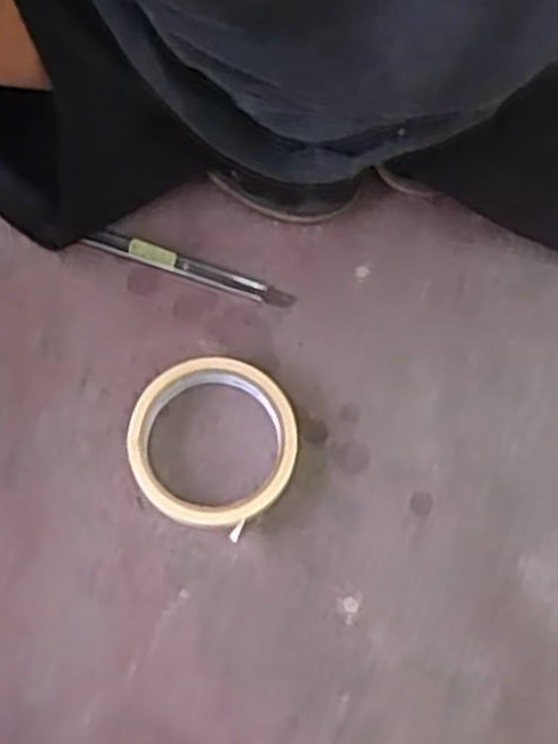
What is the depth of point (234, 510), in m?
0.508
